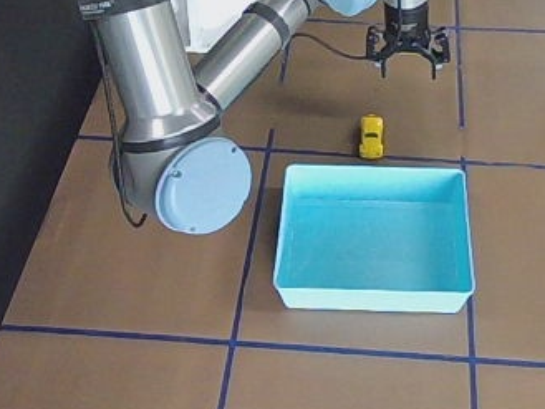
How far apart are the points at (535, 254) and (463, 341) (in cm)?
22.2
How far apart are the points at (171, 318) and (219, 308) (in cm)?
8.2
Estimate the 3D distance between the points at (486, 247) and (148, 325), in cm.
61.2
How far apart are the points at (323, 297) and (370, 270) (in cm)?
12.0
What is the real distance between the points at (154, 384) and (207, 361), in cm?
8.9
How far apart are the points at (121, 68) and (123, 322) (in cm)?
55.2
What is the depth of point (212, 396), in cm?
97.6
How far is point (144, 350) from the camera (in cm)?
101.5
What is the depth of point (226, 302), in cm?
106.4
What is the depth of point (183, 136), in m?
0.67
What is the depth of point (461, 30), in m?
1.46
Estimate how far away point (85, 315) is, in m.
1.05
